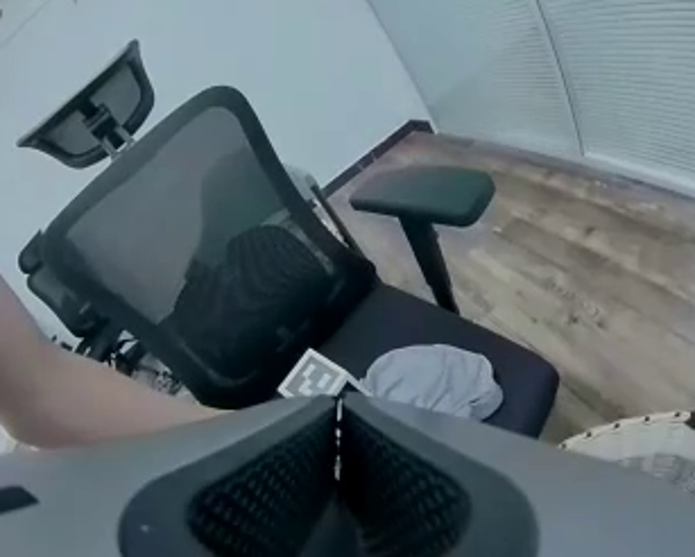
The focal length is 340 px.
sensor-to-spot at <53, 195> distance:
1.76 m
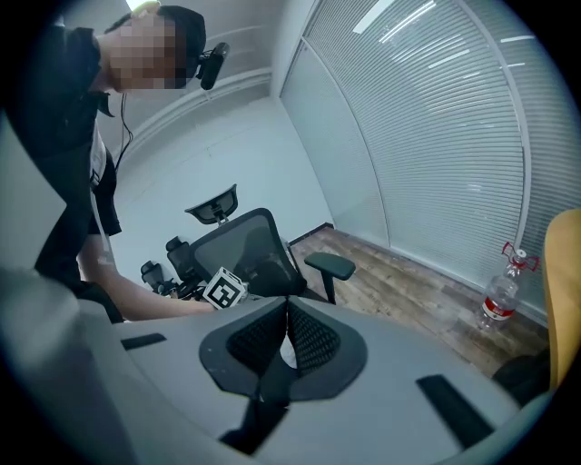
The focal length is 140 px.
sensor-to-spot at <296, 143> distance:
2.06 m
